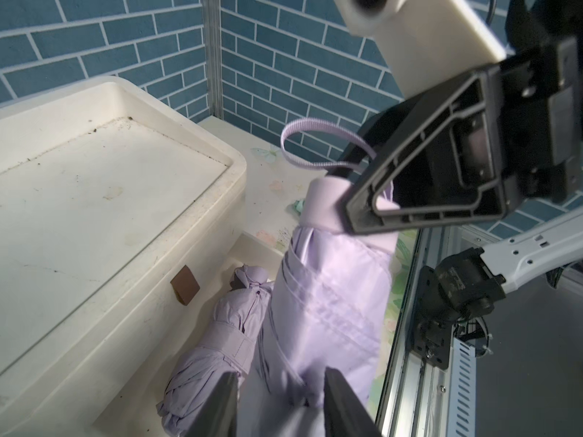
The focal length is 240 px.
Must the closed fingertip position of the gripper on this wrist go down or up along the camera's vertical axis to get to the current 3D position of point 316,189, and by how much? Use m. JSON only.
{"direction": "up", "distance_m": 0.068}

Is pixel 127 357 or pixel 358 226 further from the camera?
pixel 127 357

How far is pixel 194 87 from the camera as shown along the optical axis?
0.722m

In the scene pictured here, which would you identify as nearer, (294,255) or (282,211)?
(294,255)

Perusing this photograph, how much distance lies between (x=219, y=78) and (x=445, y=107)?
78.2 centimetres

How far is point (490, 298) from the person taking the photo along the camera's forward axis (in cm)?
36.1

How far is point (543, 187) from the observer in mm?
114

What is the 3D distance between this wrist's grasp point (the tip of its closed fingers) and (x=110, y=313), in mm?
131

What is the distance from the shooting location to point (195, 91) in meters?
0.730

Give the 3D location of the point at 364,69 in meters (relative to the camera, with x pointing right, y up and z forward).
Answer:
(0.163, 0.314, 0.586)

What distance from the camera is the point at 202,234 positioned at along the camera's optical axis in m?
0.222

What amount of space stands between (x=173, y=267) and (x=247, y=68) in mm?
670

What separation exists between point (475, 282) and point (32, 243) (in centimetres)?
50.8

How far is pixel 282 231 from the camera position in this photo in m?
0.537

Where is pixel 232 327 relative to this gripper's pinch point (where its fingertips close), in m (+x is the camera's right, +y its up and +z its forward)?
(-0.061, -0.057, 0.169)

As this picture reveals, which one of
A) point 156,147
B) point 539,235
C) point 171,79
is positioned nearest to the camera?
point 156,147

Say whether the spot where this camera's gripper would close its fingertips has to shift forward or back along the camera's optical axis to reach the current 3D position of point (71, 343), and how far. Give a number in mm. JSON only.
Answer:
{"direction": "forward", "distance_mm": 45}

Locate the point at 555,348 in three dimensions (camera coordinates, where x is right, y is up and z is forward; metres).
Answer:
(0.501, -0.231, 0.477)

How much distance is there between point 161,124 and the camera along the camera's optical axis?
27.6 centimetres

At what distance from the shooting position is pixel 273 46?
0.647m

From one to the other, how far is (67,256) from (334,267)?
19.7 centimetres

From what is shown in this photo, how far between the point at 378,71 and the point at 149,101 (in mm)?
497

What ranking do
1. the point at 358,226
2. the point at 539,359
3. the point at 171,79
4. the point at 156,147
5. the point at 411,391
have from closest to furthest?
the point at 358,226 → the point at 156,147 → the point at 411,391 → the point at 539,359 → the point at 171,79

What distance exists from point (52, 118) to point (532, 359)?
0.777m

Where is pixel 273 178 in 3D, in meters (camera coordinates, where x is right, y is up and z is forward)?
(-0.051, 0.095, 0.656)

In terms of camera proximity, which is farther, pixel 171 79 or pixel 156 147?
pixel 171 79

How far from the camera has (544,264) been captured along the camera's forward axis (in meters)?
0.336
